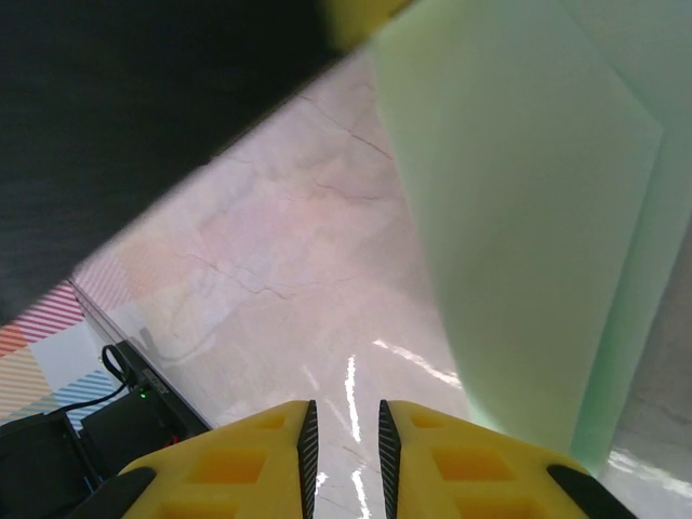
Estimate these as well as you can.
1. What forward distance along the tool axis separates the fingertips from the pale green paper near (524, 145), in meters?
0.008m
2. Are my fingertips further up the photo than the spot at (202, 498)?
yes
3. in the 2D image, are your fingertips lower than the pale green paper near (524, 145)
yes
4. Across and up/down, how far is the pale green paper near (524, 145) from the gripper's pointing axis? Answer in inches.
1.2in to the right; 2.3in up
